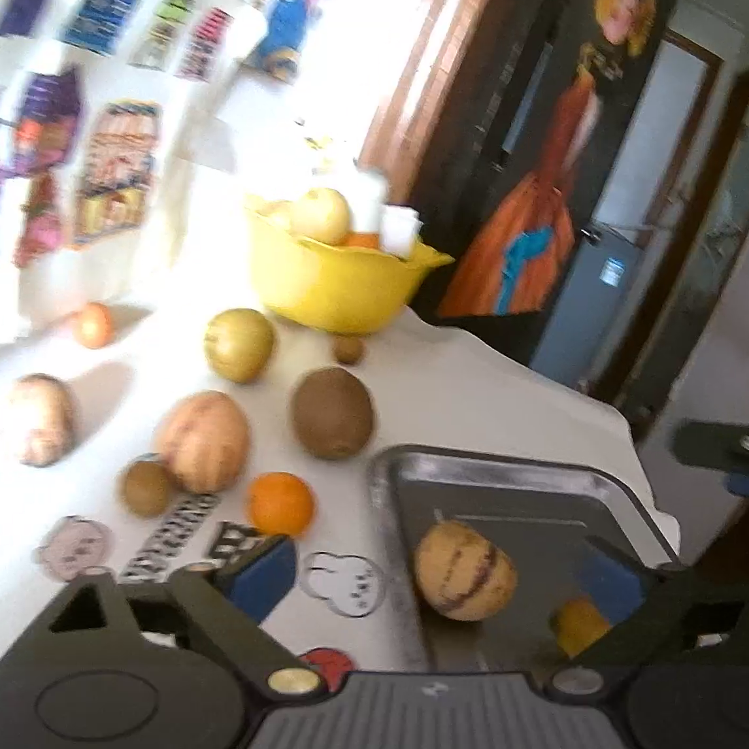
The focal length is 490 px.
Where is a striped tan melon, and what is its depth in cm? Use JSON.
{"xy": [465, 580], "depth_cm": 20.4}
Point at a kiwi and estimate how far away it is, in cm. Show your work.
Pixel: (332, 413)
Opposite edges: (319, 368), (343, 460)
Span in pixels = sqrt((343 - 319)^2 + (460 - 368)^2) = 95 px
True span: about 5.9 cm
Depth = focal length * true span / span in pixels = 490 * 5.9 / 95 = 30.4 cm
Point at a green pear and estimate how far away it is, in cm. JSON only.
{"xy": [239, 344], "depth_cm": 30.7}
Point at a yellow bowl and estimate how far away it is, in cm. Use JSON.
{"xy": [334, 284], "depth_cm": 40.0}
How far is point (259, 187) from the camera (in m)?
0.448
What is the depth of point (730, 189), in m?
1.773
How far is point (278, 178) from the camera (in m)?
0.469
